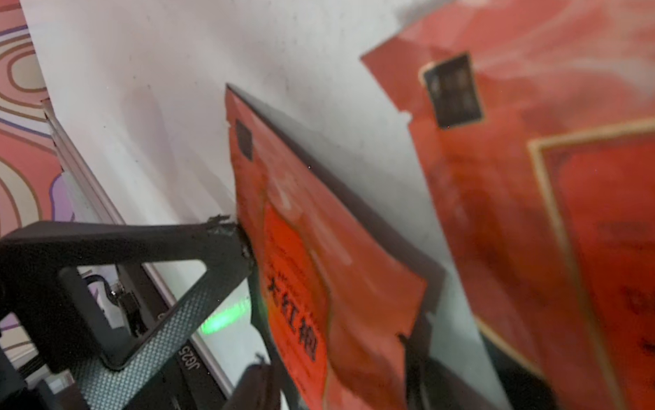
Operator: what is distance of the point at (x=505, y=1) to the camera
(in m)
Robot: 0.053 metres from the camera.
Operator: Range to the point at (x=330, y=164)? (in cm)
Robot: It's roughly 10.1 centimetres from the lens.
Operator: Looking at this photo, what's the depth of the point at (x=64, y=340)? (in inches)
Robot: Roughly 6.6 inches from the viewpoint.
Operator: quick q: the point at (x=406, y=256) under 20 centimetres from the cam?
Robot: Yes.
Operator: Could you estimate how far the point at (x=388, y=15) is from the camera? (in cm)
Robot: It's about 7.1 centimetres away.
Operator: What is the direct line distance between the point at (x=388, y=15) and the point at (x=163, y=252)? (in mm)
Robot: Roughly 112 millimetres.
